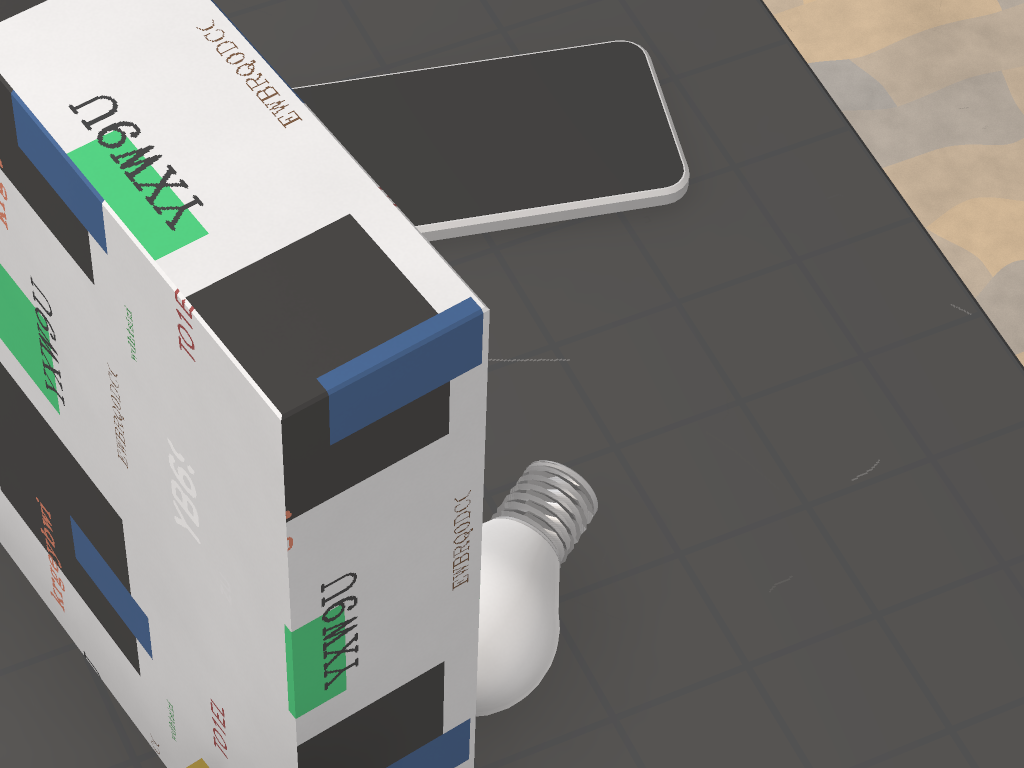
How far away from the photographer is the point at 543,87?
1107 mm

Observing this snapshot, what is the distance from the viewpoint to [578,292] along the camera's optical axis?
1063 mm

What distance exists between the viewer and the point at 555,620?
94.2 cm

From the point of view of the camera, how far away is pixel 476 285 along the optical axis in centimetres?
106.4

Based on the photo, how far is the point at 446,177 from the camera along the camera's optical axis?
3.547 ft

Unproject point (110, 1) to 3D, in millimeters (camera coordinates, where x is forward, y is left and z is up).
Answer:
(788, 98, 93)

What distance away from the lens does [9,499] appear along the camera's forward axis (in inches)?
37.75

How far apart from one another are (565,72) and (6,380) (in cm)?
28.7

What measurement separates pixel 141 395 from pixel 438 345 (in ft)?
0.323

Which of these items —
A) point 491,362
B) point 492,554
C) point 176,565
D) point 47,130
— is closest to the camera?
point 47,130

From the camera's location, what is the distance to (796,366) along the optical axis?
104.6 centimetres

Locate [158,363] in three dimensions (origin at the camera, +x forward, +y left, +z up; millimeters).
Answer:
(770, 84, 5)

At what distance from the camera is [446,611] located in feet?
2.689

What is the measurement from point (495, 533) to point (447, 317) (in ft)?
0.741

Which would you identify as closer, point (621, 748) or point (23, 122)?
point (23, 122)

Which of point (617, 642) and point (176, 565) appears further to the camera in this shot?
point (617, 642)

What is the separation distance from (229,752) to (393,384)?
0.187 metres
